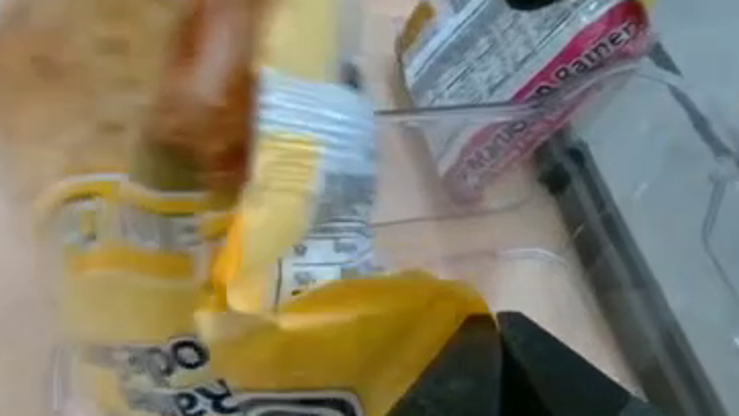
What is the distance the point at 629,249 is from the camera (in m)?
0.28

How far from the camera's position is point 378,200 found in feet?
1.02

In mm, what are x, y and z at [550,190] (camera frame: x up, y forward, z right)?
(9, 326, 91)

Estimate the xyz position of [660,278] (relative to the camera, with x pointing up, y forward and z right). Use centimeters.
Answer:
(-2.9, 26.2, 12.1)

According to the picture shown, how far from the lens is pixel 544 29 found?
0.26 m

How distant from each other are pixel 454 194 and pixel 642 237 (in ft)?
0.29

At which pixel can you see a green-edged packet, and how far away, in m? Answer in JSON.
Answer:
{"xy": [529, 54], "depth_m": 0.269}

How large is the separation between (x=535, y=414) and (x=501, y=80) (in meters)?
0.22

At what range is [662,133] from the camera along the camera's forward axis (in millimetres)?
255

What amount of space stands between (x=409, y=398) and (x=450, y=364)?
1.2 cm

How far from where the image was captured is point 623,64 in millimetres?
242

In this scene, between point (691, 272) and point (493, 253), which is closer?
point (691, 272)

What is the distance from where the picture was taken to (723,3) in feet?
6.82

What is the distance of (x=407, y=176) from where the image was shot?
0.32 meters

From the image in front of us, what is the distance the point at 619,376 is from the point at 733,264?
0.08 m

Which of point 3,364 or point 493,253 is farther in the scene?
point 493,253

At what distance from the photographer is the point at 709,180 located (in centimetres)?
23.6

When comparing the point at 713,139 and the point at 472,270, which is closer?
the point at 713,139
